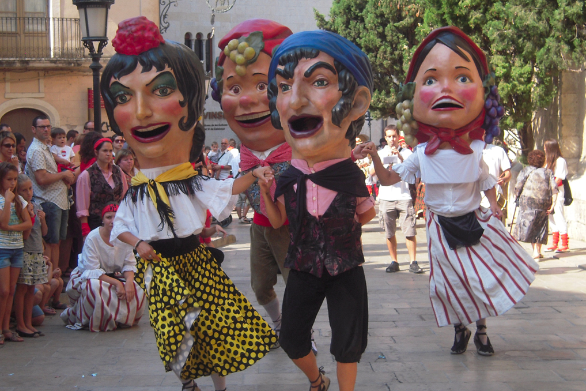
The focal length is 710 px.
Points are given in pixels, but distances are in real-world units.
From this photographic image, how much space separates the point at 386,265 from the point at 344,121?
219 inches

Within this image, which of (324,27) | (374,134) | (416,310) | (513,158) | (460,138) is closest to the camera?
(460,138)

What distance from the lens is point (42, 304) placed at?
6.49m

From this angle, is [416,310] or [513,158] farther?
[513,158]

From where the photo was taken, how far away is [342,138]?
4.04 metres

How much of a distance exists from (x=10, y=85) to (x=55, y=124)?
5.09 ft

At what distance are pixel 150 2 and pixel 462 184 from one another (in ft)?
55.0

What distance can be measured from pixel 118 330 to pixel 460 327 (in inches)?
116

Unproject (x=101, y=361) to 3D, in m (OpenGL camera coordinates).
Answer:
(-1.42, -1.23, -5.23)

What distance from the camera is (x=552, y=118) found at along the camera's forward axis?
38.7 ft

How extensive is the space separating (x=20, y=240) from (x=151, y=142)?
216cm

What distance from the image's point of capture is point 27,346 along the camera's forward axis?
5.61m

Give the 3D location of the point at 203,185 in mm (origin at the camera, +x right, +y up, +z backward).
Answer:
(-529, 56, -4157)

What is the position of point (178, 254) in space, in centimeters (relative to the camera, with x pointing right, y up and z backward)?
(-66, -34, -409)

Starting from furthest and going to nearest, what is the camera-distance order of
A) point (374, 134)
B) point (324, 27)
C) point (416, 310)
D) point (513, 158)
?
1. point (374, 134)
2. point (324, 27)
3. point (513, 158)
4. point (416, 310)

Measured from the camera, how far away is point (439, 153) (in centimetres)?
505

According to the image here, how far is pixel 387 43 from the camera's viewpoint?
1855 centimetres

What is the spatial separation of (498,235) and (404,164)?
0.85 metres

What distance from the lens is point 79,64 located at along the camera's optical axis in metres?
19.2

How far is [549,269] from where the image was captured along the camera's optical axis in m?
8.68

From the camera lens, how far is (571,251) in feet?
32.3

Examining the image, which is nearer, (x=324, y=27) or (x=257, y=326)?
(x=257, y=326)

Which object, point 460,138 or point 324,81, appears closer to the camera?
point 324,81
